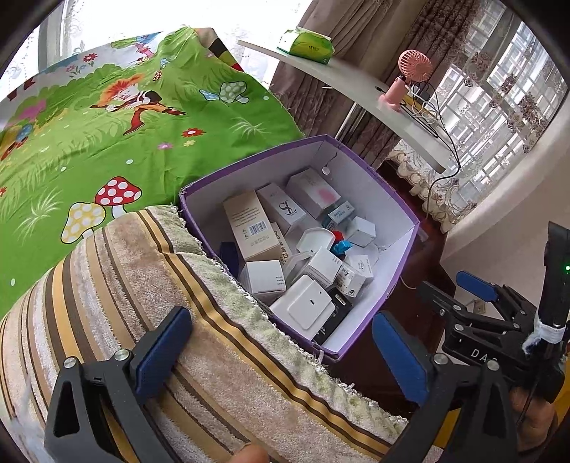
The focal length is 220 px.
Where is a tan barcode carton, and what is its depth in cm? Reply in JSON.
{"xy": [256, 240], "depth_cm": 28.2}
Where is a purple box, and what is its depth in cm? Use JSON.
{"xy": [377, 203], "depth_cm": 38.6}
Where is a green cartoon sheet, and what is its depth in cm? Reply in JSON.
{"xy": [133, 150], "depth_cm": 23.6}
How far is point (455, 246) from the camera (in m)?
1.11
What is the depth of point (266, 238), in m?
0.28
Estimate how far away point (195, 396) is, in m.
0.07
